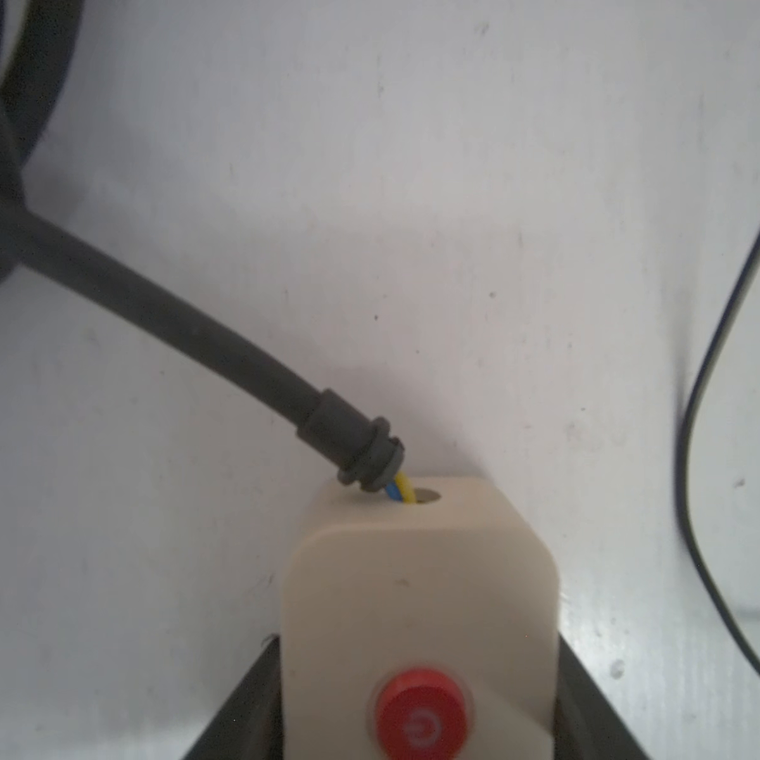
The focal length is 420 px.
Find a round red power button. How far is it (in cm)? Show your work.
Pixel: (419, 705)
Edges: (374, 714), (466, 714)
Apparent size = 466 - 374 = 92 px
Real size: about 1.4 cm
Distance from the camera = focal length * real size / apparent size = 420 * 1.4 / 92 = 6.4 cm
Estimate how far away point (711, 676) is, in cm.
11.4
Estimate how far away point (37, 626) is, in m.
0.092
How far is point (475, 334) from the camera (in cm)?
9.7
